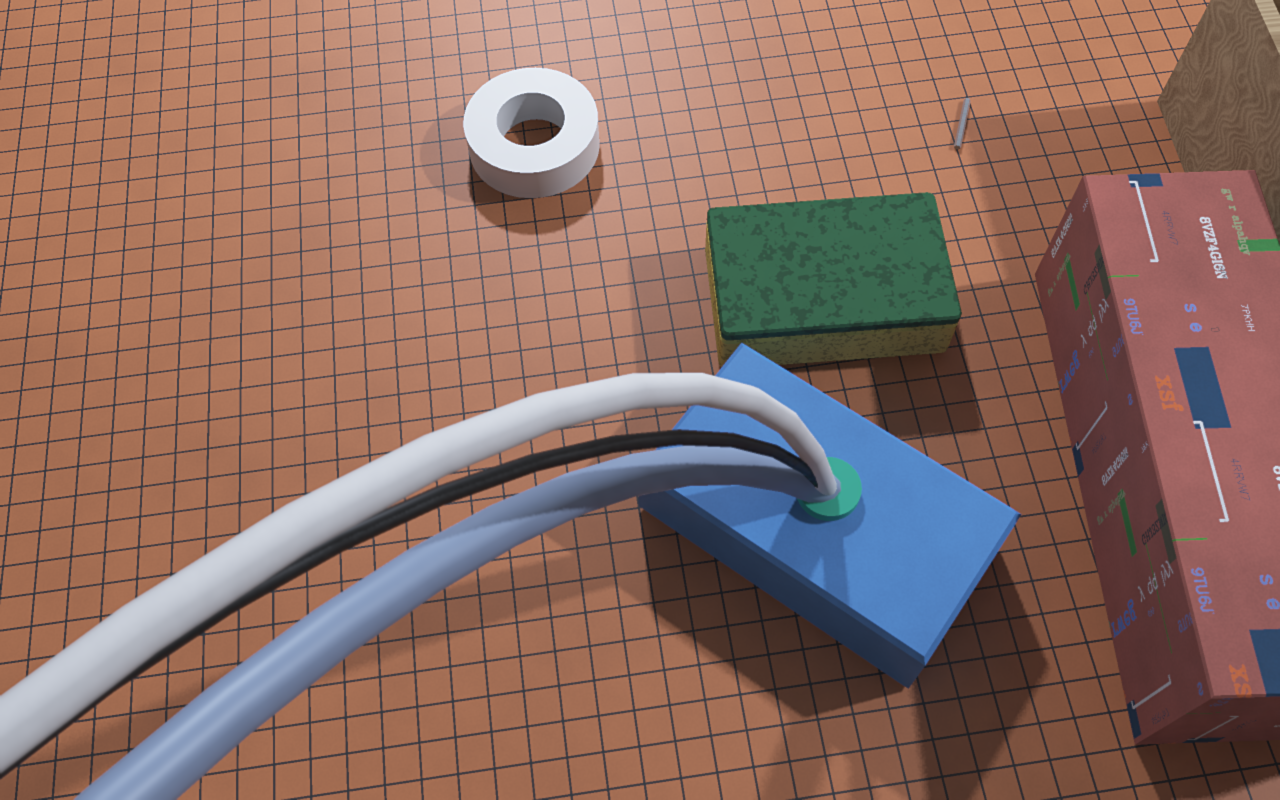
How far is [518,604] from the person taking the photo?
47.5 cm

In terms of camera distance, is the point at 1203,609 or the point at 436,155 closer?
the point at 1203,609

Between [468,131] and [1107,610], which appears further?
[468,131]

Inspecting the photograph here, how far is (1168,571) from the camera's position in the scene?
41.1 centimetres

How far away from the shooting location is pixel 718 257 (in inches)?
20.11

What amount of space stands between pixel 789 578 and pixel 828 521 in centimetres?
2.6

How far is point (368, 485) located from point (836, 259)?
13.53 inches

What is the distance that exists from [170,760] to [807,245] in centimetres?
34.6

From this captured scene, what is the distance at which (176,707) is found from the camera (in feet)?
1.50

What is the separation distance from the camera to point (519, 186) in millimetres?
558

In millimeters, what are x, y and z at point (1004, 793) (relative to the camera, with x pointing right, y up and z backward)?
(132, -143, -439)

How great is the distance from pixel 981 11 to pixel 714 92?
14.6 cm

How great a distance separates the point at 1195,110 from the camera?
0.55m

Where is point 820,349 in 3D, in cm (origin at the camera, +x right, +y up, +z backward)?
(7.6, 2.1, -51.0)

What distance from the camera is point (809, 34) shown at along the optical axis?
1.997 ft

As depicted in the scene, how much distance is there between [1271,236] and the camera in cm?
46.2

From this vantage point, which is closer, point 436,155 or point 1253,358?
point 1253,358
